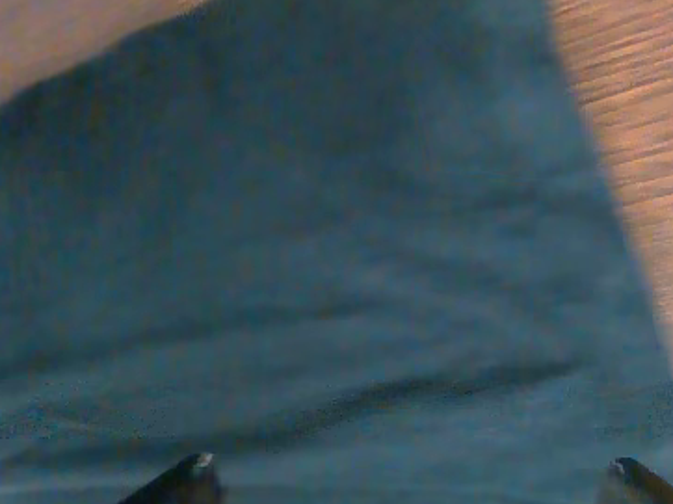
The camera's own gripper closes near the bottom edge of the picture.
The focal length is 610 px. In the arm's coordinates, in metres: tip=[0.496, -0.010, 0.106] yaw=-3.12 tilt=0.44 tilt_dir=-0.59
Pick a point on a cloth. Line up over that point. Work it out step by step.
Cloth: pixel (259, 255)
Going straight down, the gripper lands at: (535, 315)
Gap right in the picture ≈ -0.107 m
Gap up in the picture ≈ 0.013 m
Picture right, in the arm's axes = (cos(yaw), sin(yaw)) = (cos(-3.12), sin(-3.12)) = (-1.000, -0.022)
Picture up, in the arm's axes = (-sin(yaw), cos(yaw)) = (0.022, -1.000)
Move = gap right * picture right + gap up * picture up = -0.107 * (-1.000, -0.022) + 0.013 * (0.022, -1.000) = (0.107, -0.011) m
New position = tip + move = (0.496, -0.010) + (0.107, -0.011) = (0.603, -0.021) m
Length of the move = sqrt(0.107^2 + (-0.011)^2) = 0.108 m
Lined up before moving (within 0.02 m)? 0.108 >= 0.02, so no
